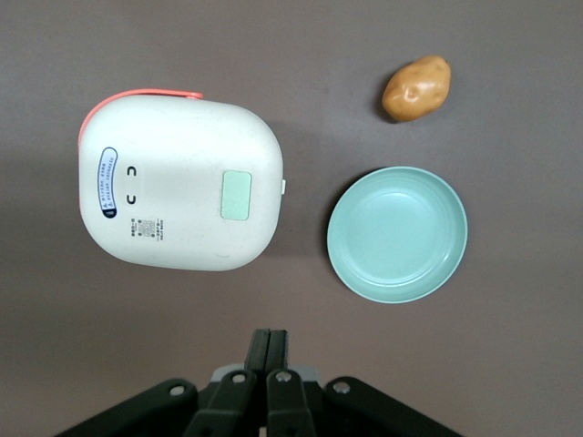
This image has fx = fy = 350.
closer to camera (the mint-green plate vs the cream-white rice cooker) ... the cream-white rice cooker
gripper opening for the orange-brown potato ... 9.1cm
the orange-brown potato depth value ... 42.6cm
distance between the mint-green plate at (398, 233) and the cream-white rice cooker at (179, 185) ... 32.5cm
